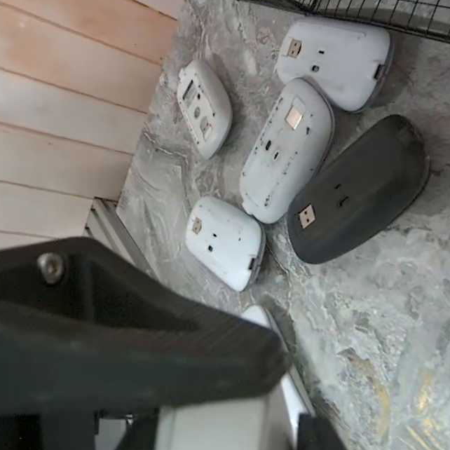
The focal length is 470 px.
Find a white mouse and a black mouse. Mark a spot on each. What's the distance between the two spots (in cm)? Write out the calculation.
White mouse: at (226, 237), depth ≈ 39.6 cm
Black mouse: at (366, 185), depth ≈ 28.8 cm
Difference in the image plane ≈ 9.8 cm
Depth difference = 39.6 - 28.8 = 10.8 cm
Distance = √(difference in the image plane² + depth difference²) = √(9.8² + 10.8²) = 14.6 cm
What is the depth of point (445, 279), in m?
0.265
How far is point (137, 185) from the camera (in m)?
0.612
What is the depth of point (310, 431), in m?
0.085
